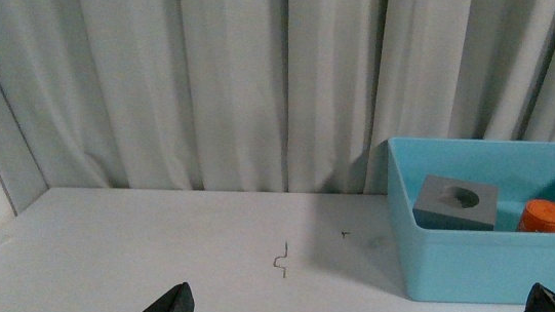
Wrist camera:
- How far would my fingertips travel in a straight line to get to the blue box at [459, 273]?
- The straight-line distance between the gripper tips and the blue box at [459, 273] is 14.2 in.
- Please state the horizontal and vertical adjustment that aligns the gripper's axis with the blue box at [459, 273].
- In the gripper's frame, pointing the fingers straight at the blue box at [459, 273] calls for a shift of 5.7 in to the right and 8.2 in down.
